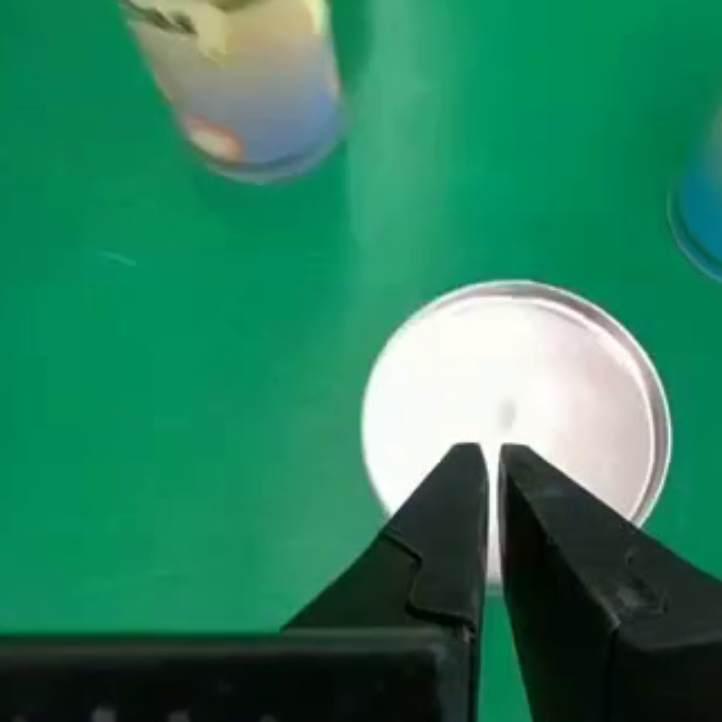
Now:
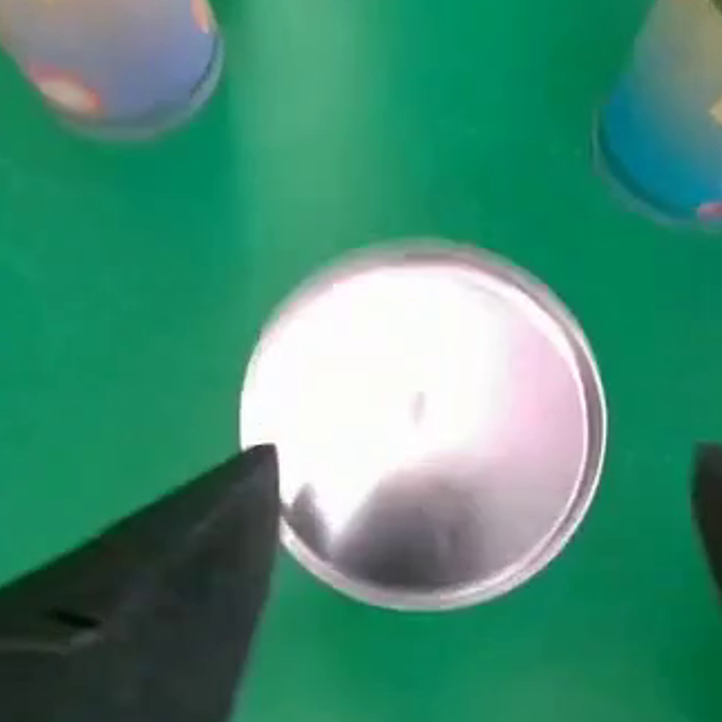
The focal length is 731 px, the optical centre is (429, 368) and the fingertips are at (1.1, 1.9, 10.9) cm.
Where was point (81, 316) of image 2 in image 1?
[209, 334]
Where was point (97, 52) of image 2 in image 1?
[249, 110]
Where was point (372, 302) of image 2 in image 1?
[476, 329]
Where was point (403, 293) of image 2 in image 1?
[502, 323]
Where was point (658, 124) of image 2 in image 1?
out of view
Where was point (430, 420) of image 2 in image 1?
[518, 427]
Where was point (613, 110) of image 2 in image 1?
[687, 182]
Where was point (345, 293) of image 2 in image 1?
[454, 320]
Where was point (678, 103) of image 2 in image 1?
out of view
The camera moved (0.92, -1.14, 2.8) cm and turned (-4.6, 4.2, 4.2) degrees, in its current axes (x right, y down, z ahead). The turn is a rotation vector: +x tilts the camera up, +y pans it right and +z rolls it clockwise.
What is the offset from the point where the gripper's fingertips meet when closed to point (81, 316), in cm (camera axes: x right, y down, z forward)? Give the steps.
Same point in image 1: (209, 334)
Lens distortion: small
Corrected for the turn = (209, 334) rotated by (4.6, -4.2, -4.2) degrees = (143, 292)
Shift in x = 143 - 81 = 62 px
Pixels from centre = 143 - 429 = -286 px
Depth = (focal length × move right - pixels from centre × move ahead) / shift = (731 × 0.92 - (-286) × 2.8) / 62 = (672.52 - (-800.8)) / 62 = 1473.32 / 62 = 23.8 cm
Right of the camera = (x - centre x) × depth / focal length = (81 - 429) × 23.8 / 731 = -11.3 cm
Down from the camera = (y - centre y) × depth / focal length = (316 - 368) × 23.8 / 731 = -1.7 cm
From the fingertips = (right, down, depth) - fingertips = (-11.3, -1.7, 23.8) - (1.1, 1.9, 10.9) = (-12.4, -3.6, 12.9) cm
Would the fingertips close on that exact spot? no
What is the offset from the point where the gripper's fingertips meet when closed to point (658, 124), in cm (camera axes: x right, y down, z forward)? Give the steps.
Same point in image 1: out of view, so can't triangulate
Estimated depth ≈ 22.2 cm
Right of the camera = (x - centre x) × depth / focal length = (658 - 429) × 22.2 / 731 = 7.0 cm
Down from the camera = (y - centre y) × depth / focal length = (124 - 368) × 22.2 / 731 = -7.4 cm
From the fingertips = (right, down, depth) - fingertips = (7.0, -7.4, 22.2) - (1.1, 1.9, 10.9) = (5.9, -9.3, 11.3) cm
Would the fingertips close on that exact spot? no
